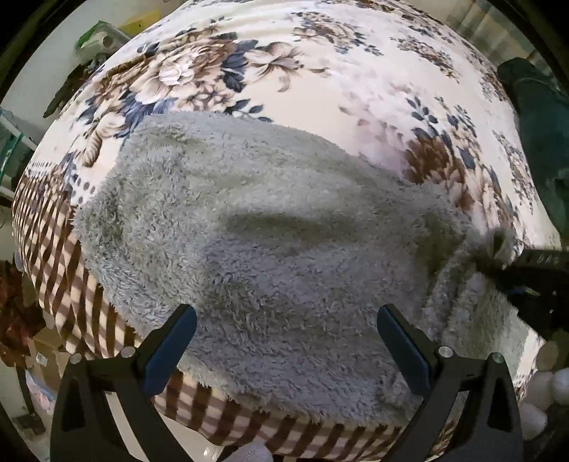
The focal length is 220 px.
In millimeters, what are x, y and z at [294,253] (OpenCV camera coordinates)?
(6, 10, 163)

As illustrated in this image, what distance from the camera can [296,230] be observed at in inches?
6.55

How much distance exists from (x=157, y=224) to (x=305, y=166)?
0.130m

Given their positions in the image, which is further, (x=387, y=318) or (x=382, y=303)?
(x=382, y=303)

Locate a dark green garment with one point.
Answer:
[541,142]

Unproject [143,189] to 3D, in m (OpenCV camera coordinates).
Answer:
(-0.121, -0.043, 0.151)

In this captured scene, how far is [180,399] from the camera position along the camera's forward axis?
0.153m

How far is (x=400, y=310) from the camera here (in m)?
0.166

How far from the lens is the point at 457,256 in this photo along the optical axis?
16.2 cm

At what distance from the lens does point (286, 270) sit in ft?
0.525

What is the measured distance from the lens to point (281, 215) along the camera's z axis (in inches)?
6.57

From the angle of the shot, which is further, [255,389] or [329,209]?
[329,209]

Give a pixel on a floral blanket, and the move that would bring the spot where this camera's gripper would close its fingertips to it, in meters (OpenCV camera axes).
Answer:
(320, 71), offset (0.050, -0.282, 0.117)

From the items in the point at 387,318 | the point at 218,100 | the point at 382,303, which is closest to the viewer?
the point at 387,318

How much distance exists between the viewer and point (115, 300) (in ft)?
0.406

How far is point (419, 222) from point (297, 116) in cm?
17.7

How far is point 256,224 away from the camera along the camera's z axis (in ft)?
0.538

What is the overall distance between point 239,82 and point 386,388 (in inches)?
15.15

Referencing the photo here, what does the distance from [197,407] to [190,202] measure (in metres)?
0.194
